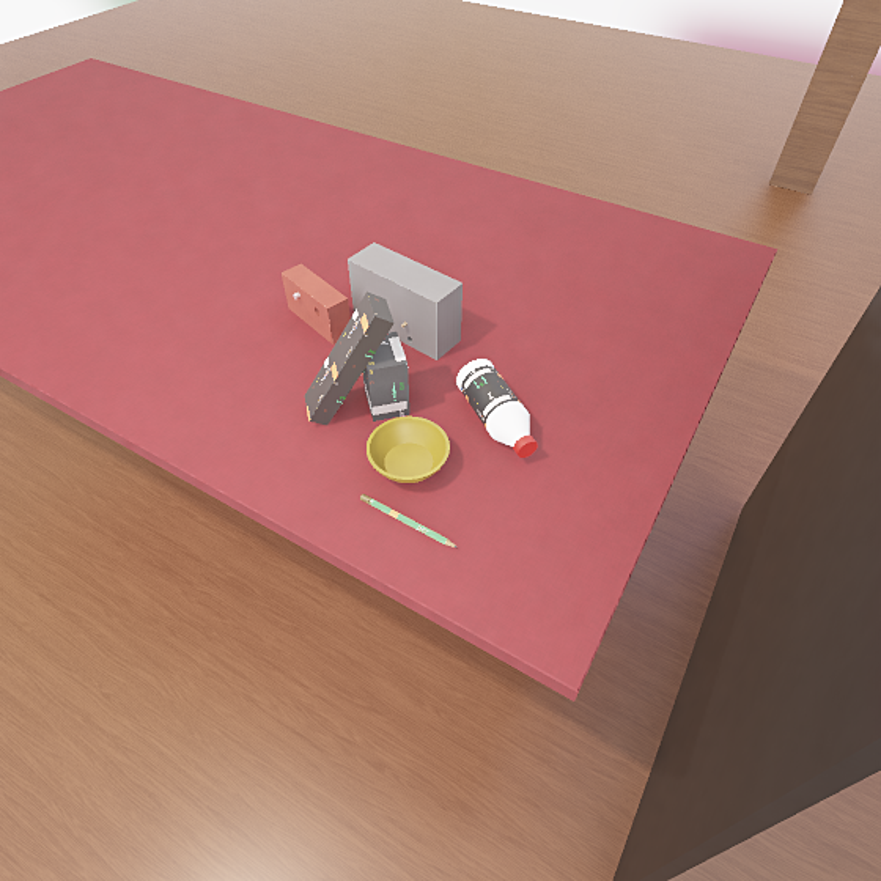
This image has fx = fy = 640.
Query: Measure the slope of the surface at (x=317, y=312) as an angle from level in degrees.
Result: 89
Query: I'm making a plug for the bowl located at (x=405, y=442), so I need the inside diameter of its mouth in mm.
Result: 102
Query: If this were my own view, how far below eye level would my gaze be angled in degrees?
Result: 49
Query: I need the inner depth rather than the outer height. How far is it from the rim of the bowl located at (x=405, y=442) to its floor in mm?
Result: 31
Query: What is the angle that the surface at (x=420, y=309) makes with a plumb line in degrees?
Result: 0
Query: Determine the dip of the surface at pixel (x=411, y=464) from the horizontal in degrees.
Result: 0
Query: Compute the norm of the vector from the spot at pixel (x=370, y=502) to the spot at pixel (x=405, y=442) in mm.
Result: 111
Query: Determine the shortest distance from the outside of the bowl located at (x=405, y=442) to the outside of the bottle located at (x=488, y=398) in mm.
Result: 60
